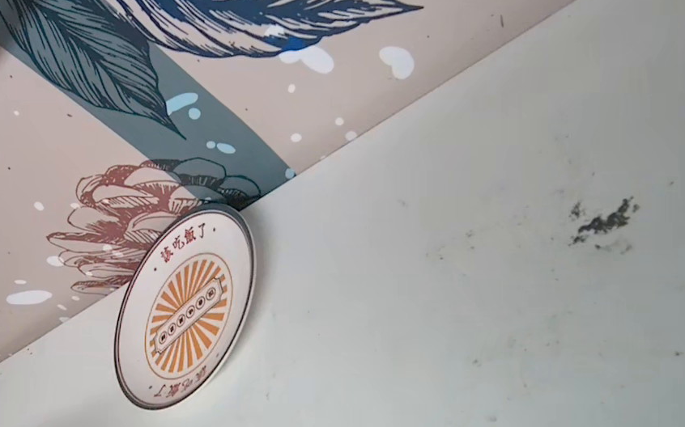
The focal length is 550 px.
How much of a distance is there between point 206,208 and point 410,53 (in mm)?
202

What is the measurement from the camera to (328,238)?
1.340 ft

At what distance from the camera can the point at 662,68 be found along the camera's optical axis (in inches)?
13.15

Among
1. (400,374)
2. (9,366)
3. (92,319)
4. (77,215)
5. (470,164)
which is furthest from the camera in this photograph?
(9,366)

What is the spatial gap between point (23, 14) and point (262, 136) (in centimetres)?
19.9

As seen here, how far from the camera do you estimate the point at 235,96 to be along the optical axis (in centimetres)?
42.6

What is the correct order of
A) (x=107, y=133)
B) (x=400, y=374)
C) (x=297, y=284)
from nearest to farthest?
(x=400, y=374) < (x=297, y=284) < (x=107, y=133)

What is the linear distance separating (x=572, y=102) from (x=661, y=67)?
38 mm

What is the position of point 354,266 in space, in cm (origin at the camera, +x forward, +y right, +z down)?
(38.3, 0.5, 3.4)

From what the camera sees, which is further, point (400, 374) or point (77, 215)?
point (77, 215)

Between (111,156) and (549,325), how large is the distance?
347mm

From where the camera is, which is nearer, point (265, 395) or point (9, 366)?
point (265, 395)

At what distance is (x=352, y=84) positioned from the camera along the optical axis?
0.43 m

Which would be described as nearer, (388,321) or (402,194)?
(388,321)

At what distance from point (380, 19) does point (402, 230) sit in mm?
133

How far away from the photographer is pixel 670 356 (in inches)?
10.55

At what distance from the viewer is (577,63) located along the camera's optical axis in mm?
364

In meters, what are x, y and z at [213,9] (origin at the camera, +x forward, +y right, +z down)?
(0.377, -0.089, -0.129)

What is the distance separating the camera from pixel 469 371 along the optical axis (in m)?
0.31

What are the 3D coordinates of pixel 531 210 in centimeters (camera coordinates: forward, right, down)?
(33.3, 9.4, 0.1)

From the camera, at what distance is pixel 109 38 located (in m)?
0.38

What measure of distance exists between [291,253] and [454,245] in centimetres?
12.7

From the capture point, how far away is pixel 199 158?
46.5cm
